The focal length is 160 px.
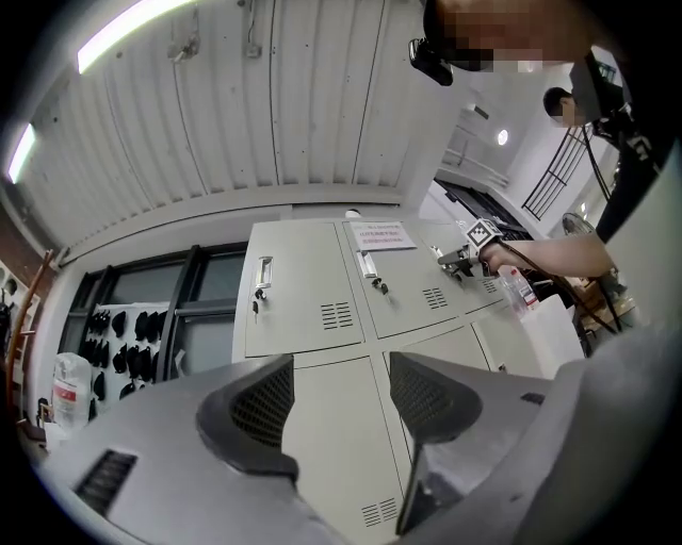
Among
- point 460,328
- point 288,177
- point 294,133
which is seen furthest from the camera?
point 288,177

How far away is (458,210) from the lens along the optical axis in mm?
1836

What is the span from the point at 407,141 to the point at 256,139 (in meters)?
1.332

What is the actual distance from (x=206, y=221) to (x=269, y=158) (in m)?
0.785

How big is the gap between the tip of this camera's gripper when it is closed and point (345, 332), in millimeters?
249

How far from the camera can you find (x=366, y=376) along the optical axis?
0.294 meters

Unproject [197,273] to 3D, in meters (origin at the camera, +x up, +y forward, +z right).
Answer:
(0.001, 1.243, -1.381)

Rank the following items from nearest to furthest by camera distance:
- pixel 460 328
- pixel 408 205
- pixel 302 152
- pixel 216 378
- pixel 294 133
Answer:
pixel 216 378 < pixel 460 328 < pixel 294 133 < pixel 302 152 < pixel 408 205

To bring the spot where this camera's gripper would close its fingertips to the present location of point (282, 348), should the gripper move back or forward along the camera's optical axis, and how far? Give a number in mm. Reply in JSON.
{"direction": "forward", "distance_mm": 198}

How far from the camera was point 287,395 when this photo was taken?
0.080m

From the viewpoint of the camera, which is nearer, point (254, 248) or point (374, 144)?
point (254, 248)

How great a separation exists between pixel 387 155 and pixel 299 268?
5.030 ft

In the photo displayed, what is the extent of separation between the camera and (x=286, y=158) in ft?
3.874

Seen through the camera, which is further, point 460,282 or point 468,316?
point 460,282

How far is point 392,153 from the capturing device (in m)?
1.299

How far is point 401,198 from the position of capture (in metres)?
1.550

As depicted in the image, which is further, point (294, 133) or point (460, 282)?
point (294, 133)

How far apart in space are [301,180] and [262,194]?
1.250 ft

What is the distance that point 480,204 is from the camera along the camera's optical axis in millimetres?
3273

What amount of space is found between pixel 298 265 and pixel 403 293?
30.0cm

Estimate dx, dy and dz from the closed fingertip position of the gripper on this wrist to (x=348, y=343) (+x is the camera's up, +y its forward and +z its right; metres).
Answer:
(-0.099, 0.222, 0.008)

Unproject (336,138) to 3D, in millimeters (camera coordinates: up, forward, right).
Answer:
(1145, 1133, -45)

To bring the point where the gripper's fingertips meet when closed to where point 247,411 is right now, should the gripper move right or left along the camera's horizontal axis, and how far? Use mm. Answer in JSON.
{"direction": "left", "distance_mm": 45}

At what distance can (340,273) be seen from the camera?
0.441 meters

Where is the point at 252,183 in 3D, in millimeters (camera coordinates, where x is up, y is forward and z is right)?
(838, 1275, -834)

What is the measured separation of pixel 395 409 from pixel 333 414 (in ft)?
0.411

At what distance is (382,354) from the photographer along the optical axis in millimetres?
322
